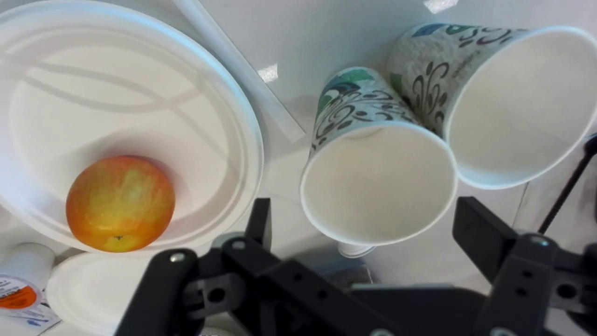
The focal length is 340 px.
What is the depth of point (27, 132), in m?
0.266
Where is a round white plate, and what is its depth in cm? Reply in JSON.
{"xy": [195, 103], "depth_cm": 26.7}
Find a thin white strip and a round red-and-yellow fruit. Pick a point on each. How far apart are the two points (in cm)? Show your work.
Thin white strip: pixel (238, 65), depth ≈ 25.6 cm
Round red-and-yellow fruit: pixel (120, 203), depth ≈ 24.9 cm
Gap in the image plane ≈ 13.3 cm
Depth gap = 25.6 - 24.9 = 0.7 cm
Distance = sqrt(gap in the image plane^2 + depth gap^2) = sqrt(13.3^2 + 0.7^2) = 13.3 cm
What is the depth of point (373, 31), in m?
0.252
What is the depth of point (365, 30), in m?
0.251
